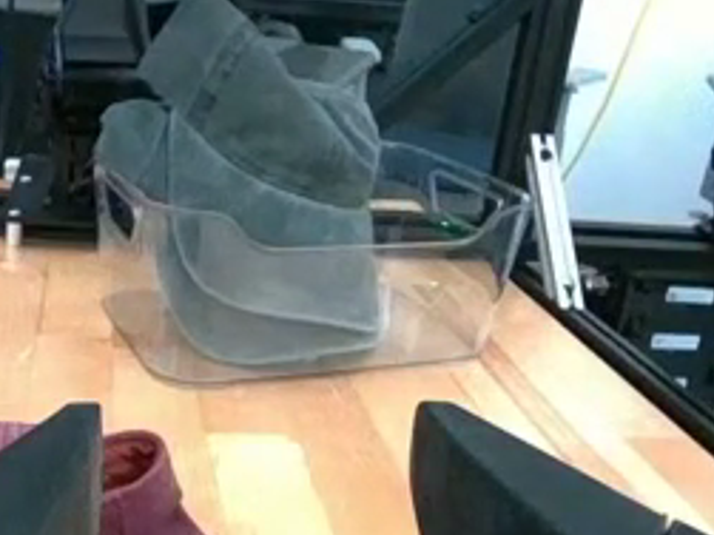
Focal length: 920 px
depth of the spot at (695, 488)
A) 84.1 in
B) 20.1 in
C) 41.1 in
B)
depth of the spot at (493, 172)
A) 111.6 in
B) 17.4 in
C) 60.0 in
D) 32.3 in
D)
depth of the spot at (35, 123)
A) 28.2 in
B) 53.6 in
A)
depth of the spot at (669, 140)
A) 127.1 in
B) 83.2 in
A)
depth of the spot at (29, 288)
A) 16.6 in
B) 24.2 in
B)
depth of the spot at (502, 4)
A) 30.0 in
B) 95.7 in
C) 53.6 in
A)
